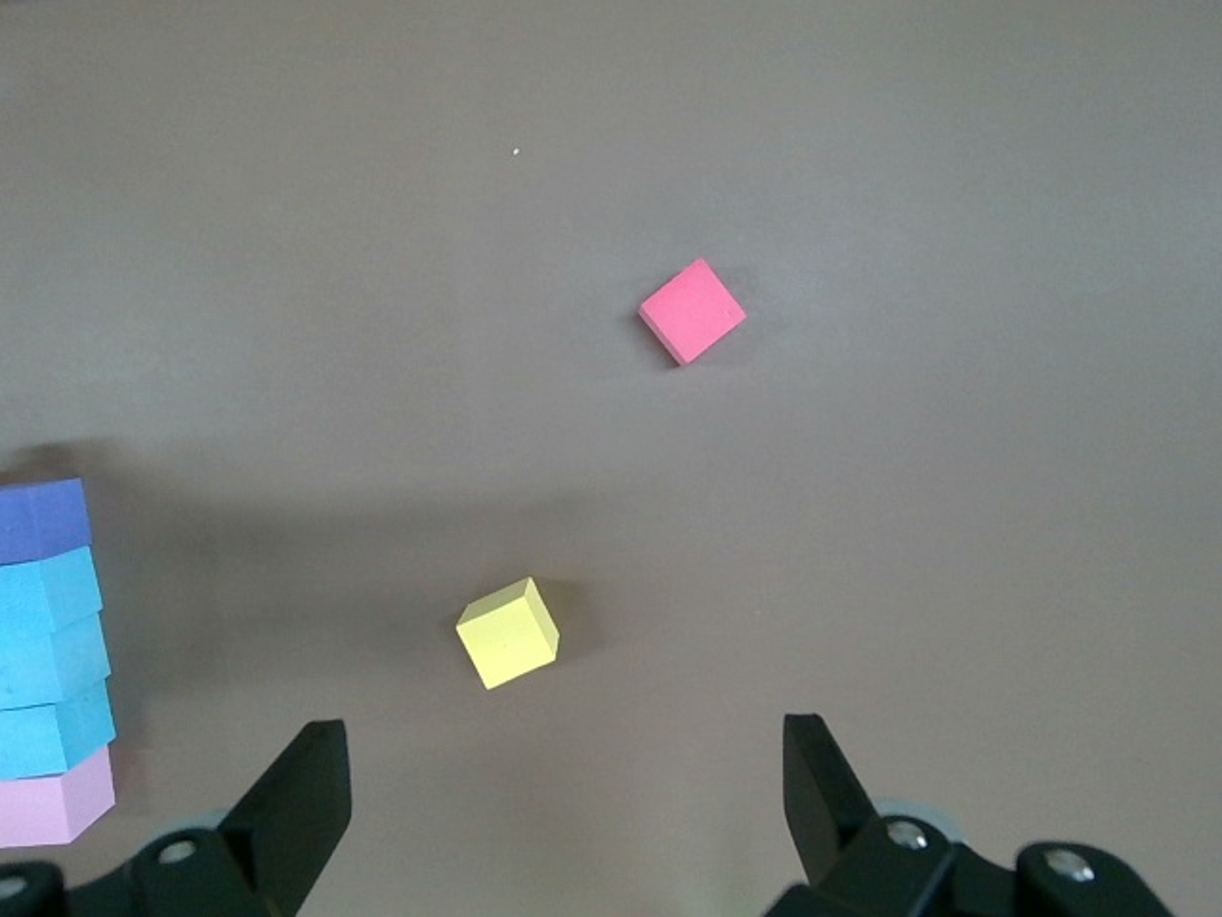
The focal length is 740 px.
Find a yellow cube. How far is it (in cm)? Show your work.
Position in the image: (506, 629)
Edge pixels: (469, 652), (548, 614)
Size in the image = sqrt((548 - 469)^2 + (652 - 614)^2) = 88 px
Physical size: about 7.1 cm
Depth = focal length * physical size / size in the image = 740 * 7.1 / 88 = 59.7 cm
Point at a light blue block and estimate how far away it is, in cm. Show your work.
Position in the image: (48, 740)
Edge pixels: (45, 706), (64, 772)
Size in the image = sqrt((64 - 45)^2 + (772 - 706)^2) = 69 px
Physical size: about 5.8 cm
Depth = focal length * physical size / size in the image = 740 * 5.8 / 69 = 62.2 cm
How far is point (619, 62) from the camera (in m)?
0.603
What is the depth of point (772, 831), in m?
0.678
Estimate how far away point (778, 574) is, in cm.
65.0
